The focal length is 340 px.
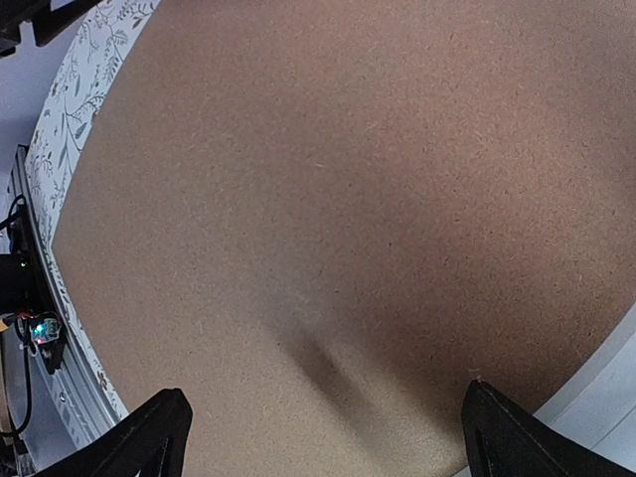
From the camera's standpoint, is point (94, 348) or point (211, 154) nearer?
point (211, 154)

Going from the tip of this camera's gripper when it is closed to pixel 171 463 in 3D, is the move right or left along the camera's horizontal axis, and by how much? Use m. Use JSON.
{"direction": "left", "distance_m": 0.047}

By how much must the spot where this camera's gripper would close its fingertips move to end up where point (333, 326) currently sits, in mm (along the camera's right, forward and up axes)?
(3, 27, 20)

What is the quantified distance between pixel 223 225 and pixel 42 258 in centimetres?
26.5

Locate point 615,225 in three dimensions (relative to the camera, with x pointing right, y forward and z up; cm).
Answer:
(9.3, 7.8, 0.4)

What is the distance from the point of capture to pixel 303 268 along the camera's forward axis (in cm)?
12.6

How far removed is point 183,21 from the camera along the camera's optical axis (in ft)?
0.553

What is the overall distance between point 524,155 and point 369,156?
2.09 inches

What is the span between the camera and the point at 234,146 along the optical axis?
143mm

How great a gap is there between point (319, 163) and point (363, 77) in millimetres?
37

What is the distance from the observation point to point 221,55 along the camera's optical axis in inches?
5.93

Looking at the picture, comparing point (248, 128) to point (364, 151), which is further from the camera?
point (248, 128)

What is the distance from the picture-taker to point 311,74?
12.7 cm

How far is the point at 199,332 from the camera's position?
0.151m

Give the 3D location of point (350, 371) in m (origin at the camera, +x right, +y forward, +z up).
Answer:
(0.011, 0.117, -0.049)

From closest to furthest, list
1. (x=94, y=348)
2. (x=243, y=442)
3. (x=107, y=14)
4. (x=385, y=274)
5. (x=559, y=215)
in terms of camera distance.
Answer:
1. (x=559, y=215)
2. (x=385, y=274)
3. (x=243, y=442)
4. (x=94, y=348)
5. (x=107, y=14)

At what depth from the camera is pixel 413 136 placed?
0.109m

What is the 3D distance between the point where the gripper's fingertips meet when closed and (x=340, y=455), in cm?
4.4

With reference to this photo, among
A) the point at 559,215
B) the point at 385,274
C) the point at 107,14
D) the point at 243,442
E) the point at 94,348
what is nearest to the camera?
the point at 559,215

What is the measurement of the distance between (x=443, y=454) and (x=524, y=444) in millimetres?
48

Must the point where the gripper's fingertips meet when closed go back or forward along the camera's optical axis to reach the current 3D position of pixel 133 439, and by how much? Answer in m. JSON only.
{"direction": "back", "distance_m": 0.028}

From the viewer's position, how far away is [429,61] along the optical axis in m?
0.106

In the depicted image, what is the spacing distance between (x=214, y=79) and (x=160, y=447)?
15.8 centimetres

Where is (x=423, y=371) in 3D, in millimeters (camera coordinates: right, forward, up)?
(35, 105, -45)

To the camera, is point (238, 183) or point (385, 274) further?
point (238, 183)

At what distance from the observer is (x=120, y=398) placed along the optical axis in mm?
190

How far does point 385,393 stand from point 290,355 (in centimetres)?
4.0
